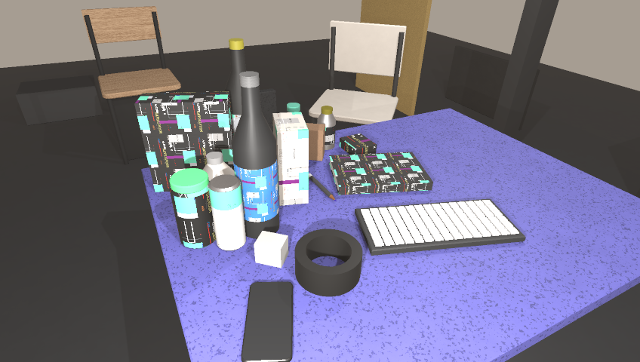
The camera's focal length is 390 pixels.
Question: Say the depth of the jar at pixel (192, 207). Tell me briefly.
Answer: Approximately 65.9 cm.

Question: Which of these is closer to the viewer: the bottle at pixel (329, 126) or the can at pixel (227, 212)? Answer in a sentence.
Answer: That would be the can.

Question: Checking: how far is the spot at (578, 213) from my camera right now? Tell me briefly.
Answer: 83.4 cm or so.

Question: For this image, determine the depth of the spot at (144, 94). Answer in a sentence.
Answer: The camera is 80.0 cm from the spot at (144, 94).

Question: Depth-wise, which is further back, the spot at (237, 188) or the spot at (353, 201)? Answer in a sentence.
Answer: That's the spot at (353, 201).

